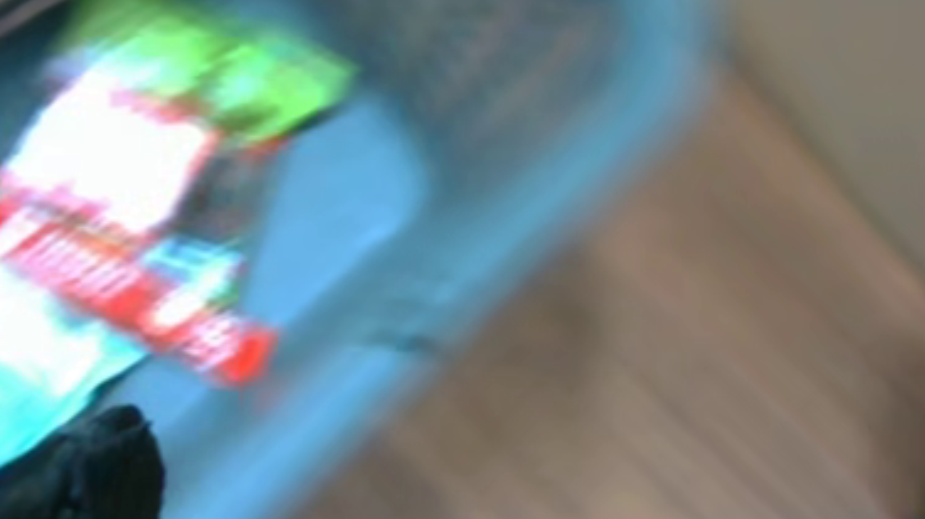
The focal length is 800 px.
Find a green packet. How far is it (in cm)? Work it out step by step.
Location: (262, 79)
Endpoints: (74, 11), (333, 104)
Size in pixels = √((333 - 74)² + (104 - 11)²) = 275 px
Actual size ≈ 14.7 cm
Depth = focal length × actual size / size in pixels = 800 × 14.7 / 275 = 42.8 cm
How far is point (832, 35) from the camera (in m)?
0.553
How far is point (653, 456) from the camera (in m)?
0.523
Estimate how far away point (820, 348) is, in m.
0.590
